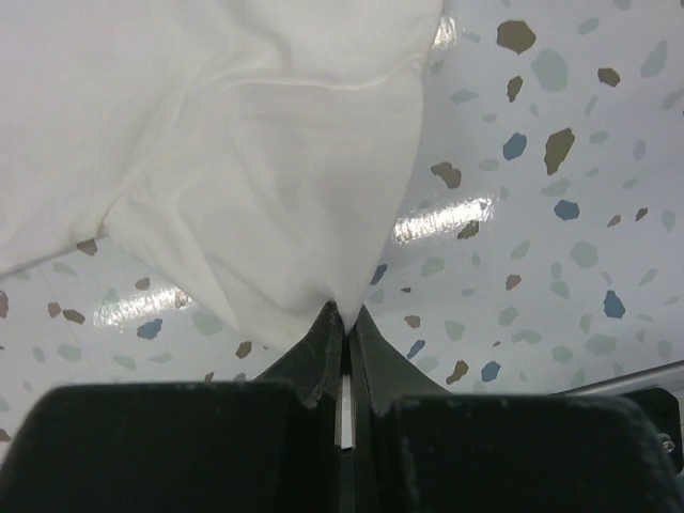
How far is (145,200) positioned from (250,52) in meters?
0.100

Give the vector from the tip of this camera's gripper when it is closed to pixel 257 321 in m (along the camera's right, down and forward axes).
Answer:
(-0.052, 0.015, 0.089)

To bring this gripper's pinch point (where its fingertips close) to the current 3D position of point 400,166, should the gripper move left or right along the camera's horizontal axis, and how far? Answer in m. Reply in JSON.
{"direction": "right", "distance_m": 0.028}

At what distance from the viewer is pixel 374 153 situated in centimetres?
22.5

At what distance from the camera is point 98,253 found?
252 mm

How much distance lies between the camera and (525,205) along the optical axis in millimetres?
248

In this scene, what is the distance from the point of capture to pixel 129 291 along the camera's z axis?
259mm

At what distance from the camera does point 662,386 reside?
0.934 feet

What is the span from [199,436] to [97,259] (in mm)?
264

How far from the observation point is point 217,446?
31mm

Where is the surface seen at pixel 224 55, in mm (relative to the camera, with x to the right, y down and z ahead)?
(-67, -111, 222)

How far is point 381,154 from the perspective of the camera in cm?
22.5

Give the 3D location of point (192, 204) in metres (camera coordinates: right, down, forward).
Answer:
(-0.088, -0.033, 0.234)

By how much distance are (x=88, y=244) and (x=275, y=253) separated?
119 mm

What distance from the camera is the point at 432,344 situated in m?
0.273

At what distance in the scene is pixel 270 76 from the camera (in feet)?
0.726

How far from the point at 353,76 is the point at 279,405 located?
0.710 ft

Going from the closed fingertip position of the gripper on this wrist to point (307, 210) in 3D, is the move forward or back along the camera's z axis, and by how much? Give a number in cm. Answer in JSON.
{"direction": "forward", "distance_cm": 7.4}

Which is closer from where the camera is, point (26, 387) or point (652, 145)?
point (652, 145)

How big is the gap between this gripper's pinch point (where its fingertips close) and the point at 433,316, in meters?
0.131

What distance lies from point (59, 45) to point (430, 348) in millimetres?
273

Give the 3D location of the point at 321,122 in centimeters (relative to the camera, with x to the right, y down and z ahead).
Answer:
(-1.6, -7.5, 22.4)

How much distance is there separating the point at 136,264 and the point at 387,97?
6.97 inches

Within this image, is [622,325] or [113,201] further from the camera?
[622,325]

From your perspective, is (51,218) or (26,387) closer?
(51,218)
